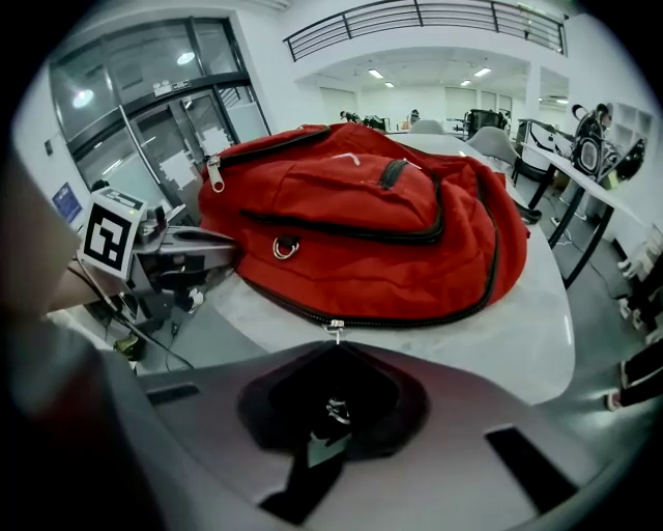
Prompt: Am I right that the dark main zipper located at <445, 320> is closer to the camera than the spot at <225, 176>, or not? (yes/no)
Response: Yes

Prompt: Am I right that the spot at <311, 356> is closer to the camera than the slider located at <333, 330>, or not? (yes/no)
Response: Yes

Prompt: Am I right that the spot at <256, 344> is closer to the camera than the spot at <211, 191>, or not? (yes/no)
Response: Yes

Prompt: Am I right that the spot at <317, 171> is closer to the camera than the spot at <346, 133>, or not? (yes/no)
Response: Yes

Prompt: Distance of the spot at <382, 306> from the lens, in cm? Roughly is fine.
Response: About 10 cm

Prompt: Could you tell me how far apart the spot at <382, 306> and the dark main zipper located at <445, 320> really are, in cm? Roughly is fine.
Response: About 5 cm

